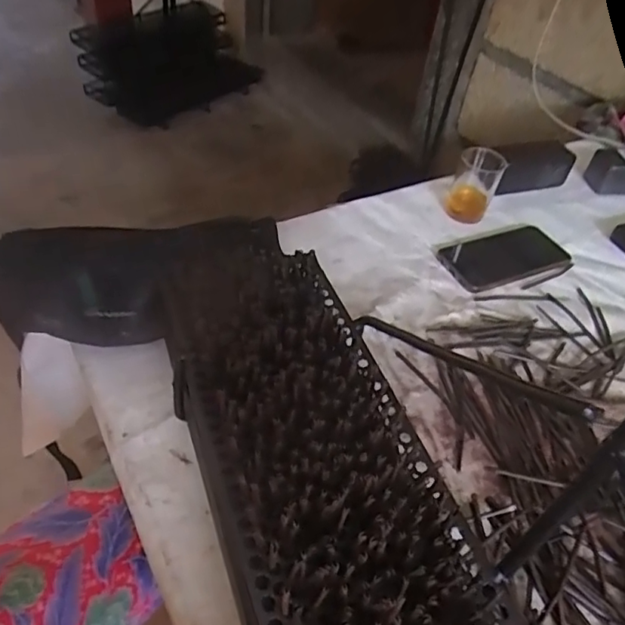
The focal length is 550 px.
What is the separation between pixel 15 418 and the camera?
1065mm

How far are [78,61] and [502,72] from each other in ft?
4.321

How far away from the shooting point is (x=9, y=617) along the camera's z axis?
1.310 ft

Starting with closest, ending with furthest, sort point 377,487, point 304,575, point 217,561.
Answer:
point 304,575 → point 377,487 → point 217,561

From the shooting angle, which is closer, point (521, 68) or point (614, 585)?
point (614, 585)

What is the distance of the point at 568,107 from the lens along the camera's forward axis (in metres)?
1.261

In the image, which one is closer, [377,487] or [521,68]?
[377,487]

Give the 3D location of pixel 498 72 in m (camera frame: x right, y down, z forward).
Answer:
(0.476, -0.615, 1.412)

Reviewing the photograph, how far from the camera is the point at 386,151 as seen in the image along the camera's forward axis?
5.565ft

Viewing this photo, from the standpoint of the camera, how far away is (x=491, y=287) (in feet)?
2.141

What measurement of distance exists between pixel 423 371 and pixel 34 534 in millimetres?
371

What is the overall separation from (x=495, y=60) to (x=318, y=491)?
1.389 metres

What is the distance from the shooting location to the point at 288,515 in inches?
11.97

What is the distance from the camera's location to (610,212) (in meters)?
0.787

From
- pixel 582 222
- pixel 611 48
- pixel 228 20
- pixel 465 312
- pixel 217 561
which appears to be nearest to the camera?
pixel 217 561

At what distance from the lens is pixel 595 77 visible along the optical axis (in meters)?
1.186

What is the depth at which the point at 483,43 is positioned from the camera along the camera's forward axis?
140.3 cm

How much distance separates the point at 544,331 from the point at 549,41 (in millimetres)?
809

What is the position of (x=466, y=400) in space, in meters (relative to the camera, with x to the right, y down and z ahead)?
(0.145, 0.082, 0.517)

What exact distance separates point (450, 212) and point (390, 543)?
558mm

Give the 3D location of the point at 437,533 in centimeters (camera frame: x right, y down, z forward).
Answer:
(7.0, 12.4, 31.0)

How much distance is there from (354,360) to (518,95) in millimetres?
1276

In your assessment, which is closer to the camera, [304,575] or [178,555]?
[304,575]
